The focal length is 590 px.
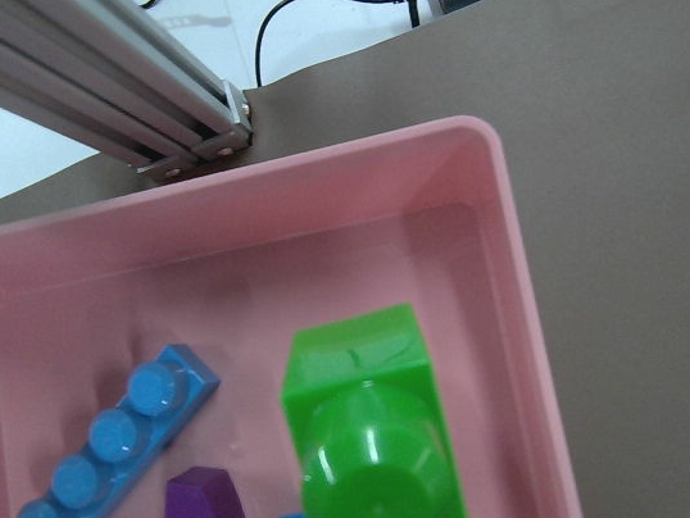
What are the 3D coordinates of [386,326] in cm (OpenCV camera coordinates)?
(1.0, 1.6, 13.9)

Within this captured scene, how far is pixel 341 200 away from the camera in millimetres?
279

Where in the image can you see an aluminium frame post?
(105, 77)

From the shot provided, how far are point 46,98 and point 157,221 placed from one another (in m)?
0.065

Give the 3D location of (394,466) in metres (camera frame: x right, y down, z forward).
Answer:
(0.009, 0.038, 0.108)

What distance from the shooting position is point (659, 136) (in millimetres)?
290

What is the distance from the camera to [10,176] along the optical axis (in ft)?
1.685

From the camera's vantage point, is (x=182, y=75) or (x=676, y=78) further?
(x=676, y=78)

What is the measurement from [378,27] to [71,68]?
26.4cm

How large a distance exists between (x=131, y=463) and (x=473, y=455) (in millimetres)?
175

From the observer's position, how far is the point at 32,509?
29.9 cm

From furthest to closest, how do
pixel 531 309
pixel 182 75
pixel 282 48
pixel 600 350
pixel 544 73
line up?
pixel 282 48 > pixel 544 73 > pixel 600 350 > pixel 182 75 > pixel 531 309

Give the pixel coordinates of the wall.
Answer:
(514, 284)

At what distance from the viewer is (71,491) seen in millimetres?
299

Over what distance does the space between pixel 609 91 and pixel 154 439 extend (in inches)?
11.57

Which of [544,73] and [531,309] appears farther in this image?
[544,73]

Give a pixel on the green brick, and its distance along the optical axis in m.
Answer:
(373, 462), 0.108 m

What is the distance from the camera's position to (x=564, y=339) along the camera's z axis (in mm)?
290

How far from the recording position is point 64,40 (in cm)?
21.0

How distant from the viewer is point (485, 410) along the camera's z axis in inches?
11.57
